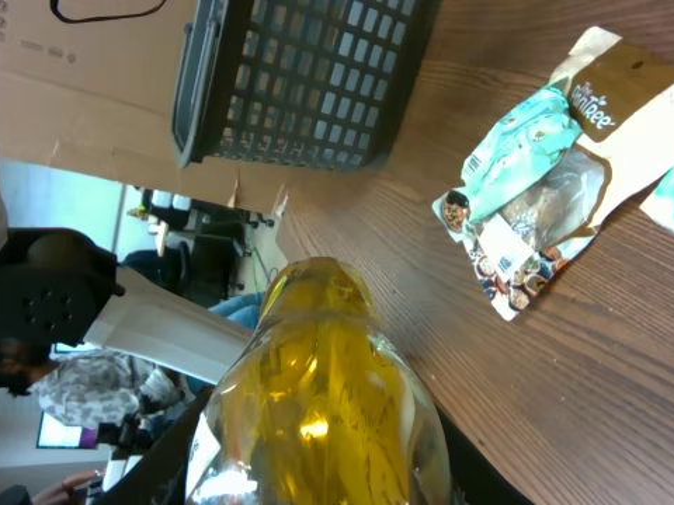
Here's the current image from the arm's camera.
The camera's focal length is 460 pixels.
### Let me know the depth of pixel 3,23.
around 69.6 cm

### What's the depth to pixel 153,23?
around 75.9 cm

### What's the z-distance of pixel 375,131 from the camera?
around 62.7 cm

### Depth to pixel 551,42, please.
around 43.5 cm

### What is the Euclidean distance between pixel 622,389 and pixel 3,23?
around 93.9 cm

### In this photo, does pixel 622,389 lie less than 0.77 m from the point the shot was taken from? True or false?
true

